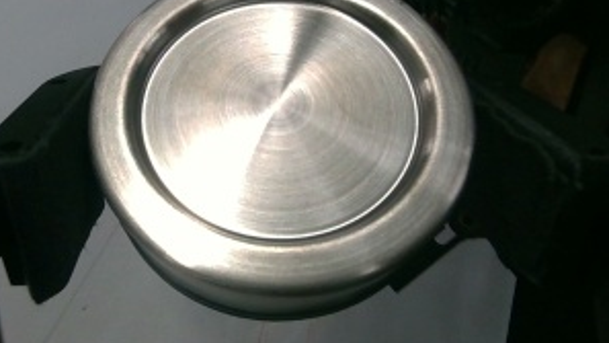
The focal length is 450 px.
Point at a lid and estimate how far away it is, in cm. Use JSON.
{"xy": [279, 109], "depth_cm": 8.8}
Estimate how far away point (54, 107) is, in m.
0.084
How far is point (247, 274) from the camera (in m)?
0.070
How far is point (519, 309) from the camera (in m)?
0.222
